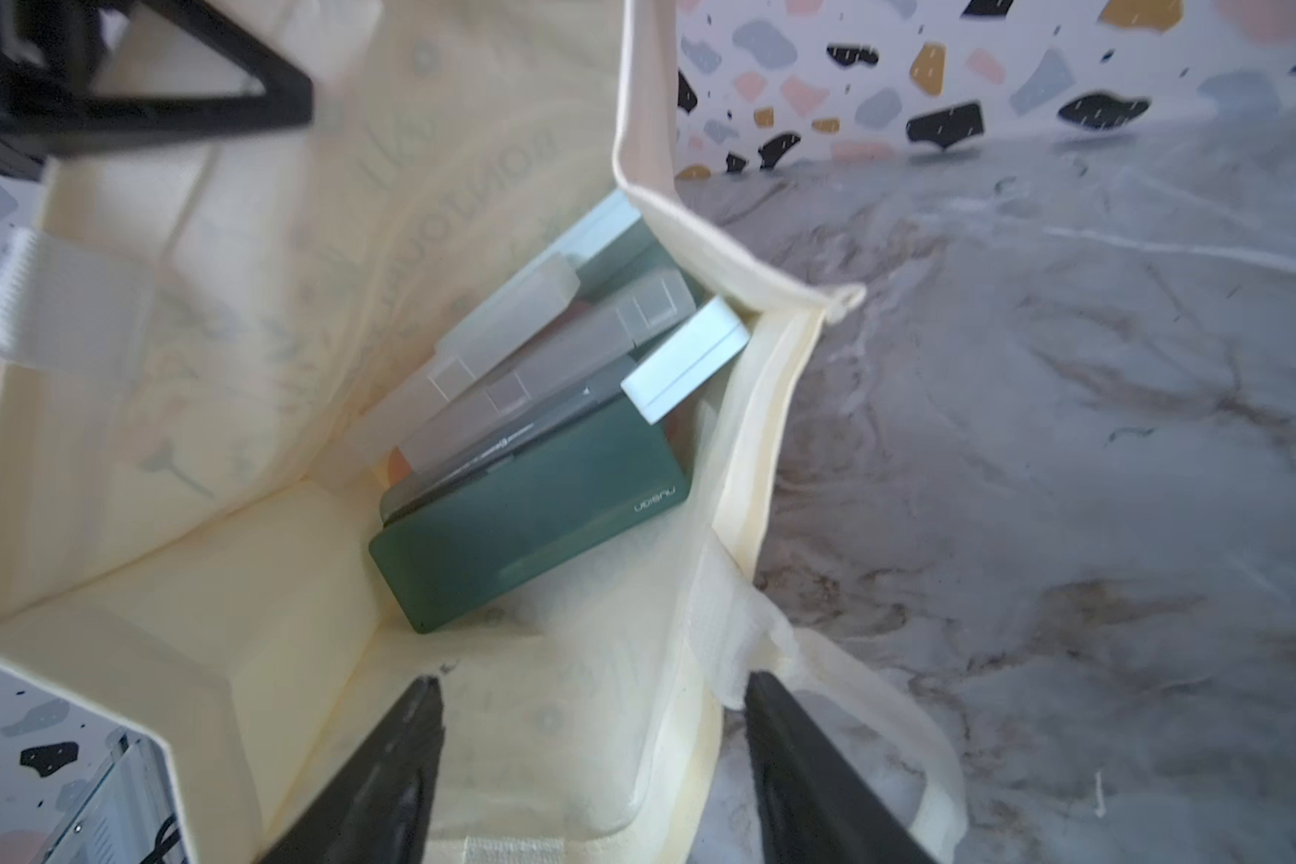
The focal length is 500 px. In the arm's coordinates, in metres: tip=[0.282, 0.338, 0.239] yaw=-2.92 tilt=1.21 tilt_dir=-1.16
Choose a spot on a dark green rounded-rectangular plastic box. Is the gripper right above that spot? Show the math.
Dark green rounded-rectangular plastic box: at (531, 530)
Where the gripper would land: (802, 807)
Gap right in the image ≈ -0.100 m
Gap up in the image ≈ 0.114 m
Image right, in the arm's axes = (cos(yaw), sin(yaw)) = (cos(-2.92), sin(-2.92)) = (-0.976, -0.220)
Image up, in the arm's axes = (-sin(yaw), cos(yaw)) = (0.220, -0.976)
Move = gap right · image right + gap up · image up = -0.100 · (-0.976, -0.220) + 0.114 · (0.220, -0.976) = (0.123, -0.089) m
New position = tip + move = (0.282, 0.338) + (0.123, -0.089) = (0.405, 0.249) m
Length of the move = √(0.123² + (-0.089)²) = 0.152 m
Lined up (within 0.02 m)? 0.152 ≥ 0.02, so no
